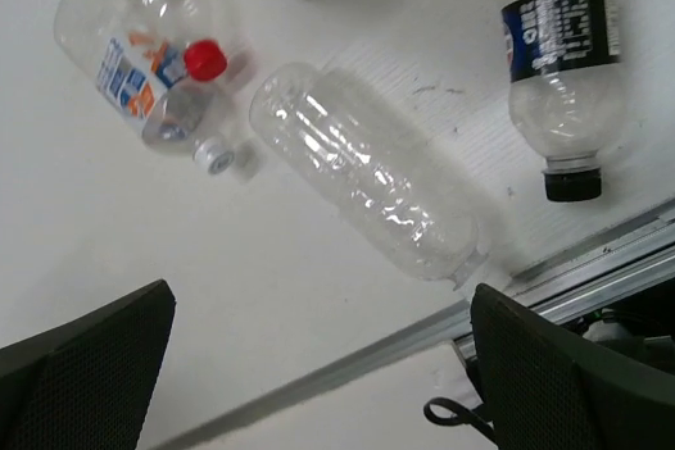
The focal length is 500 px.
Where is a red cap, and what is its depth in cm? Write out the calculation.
Pixel: (205, 60)
Edges: (188, 69), (222, 51)
Size in the image = √((222 - 188)² + (69 - 51)²) = 38 px
True size ≈ 3.0 cm
Distance = focal length × true size / size in the image = 500 × 3.0 / 38 = 39.5 cm
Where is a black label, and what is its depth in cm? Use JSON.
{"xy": [562, 28], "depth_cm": 25.0}
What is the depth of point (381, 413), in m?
0.42
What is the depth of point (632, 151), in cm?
29.7
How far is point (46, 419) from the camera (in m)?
0.09
